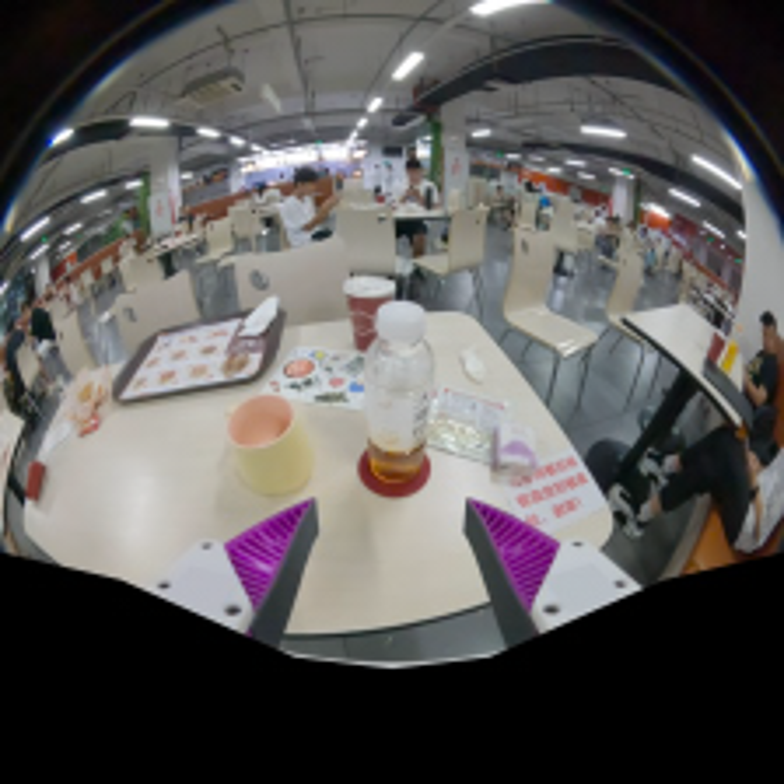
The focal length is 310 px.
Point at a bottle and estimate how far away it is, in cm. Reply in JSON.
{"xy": [397, 369], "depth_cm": 25.7}
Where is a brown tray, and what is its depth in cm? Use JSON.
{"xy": [267, 344], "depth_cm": 55.1}
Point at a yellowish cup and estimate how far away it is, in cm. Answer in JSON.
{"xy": [274, 453], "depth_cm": 29.5}
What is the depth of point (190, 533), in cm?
28.1
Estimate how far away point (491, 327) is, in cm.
234.8
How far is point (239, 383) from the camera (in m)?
0.494
